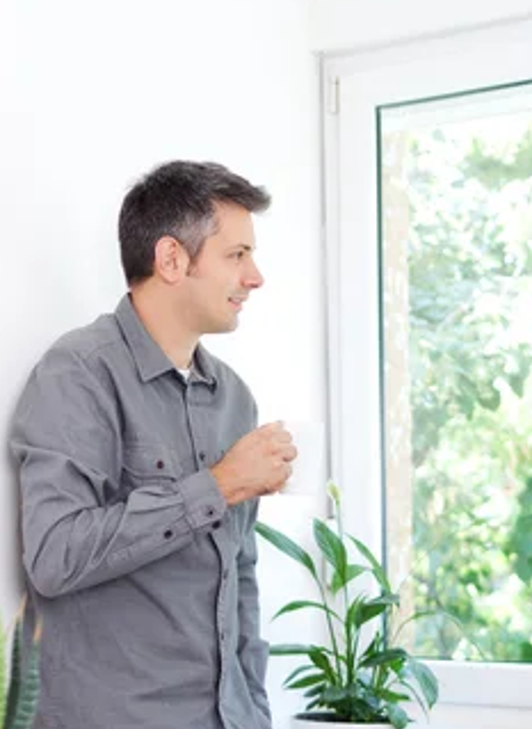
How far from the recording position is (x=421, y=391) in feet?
10.9

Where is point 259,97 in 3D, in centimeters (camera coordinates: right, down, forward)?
(-2, -60, 314)

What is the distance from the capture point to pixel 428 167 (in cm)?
337

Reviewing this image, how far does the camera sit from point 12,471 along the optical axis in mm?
2246

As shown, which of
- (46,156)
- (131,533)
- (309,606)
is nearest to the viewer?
(131,533)

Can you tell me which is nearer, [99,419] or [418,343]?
[99,419]

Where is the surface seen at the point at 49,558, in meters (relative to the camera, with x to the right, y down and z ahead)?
(-0.32, 0.29, 2.06)

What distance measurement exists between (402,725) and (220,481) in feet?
2.71

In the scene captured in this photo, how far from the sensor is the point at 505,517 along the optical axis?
3.17 metres

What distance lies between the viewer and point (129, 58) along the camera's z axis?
8.79 ft

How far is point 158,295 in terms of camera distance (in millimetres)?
2354

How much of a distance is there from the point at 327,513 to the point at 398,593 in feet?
0.81

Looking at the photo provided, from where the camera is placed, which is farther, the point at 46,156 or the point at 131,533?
the point at 46,156

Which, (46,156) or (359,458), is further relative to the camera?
(359,458)

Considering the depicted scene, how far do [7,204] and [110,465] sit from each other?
48 centimetres

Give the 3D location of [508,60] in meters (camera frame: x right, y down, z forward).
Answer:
(0.55, -0.69, 3.18)

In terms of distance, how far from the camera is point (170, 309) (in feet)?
7.71

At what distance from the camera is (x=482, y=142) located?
331 cm

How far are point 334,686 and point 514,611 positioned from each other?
1.77 ft

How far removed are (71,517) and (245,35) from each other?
1452 millimetres

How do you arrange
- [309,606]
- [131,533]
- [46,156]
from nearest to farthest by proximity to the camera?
[131,533] < [46,156] < [309,606]

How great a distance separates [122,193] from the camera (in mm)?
2613

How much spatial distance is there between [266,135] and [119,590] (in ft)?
4.33
